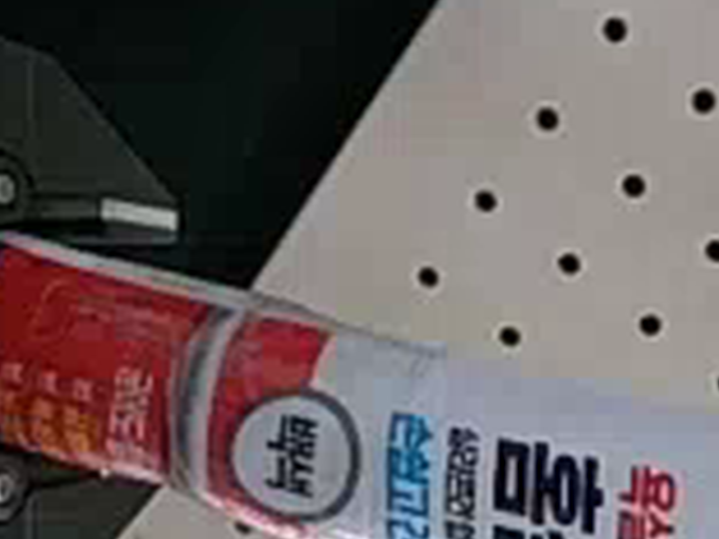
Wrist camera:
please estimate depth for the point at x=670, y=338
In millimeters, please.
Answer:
273 millimetres.
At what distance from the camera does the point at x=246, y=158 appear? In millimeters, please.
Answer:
333 millimetres.
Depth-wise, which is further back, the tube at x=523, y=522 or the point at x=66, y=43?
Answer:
The point at x=66, y=43.
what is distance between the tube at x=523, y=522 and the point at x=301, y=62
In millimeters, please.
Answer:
235 millimetres.
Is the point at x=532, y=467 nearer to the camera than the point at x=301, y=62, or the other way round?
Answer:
The point at x=532, y=467.
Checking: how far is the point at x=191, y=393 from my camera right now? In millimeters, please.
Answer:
119 millimetres.
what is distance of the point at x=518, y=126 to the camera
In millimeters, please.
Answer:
264 millimetres.
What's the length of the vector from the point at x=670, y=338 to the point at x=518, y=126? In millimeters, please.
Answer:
74 millimetres.
